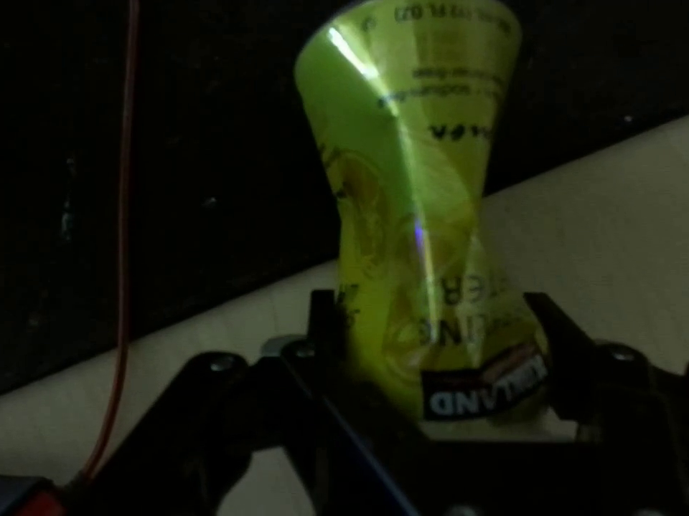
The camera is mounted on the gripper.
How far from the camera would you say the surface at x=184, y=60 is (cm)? 19.5 centimetres.
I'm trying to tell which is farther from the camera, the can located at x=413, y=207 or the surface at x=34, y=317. The surface at x=34, y=317.
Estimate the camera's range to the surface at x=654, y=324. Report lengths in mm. 185 millimetres.
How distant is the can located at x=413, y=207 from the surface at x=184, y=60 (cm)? 12.3 centimetres.
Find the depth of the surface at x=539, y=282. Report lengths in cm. 18.7 centimetres.
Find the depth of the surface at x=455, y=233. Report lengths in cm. 11.8 centimetres.
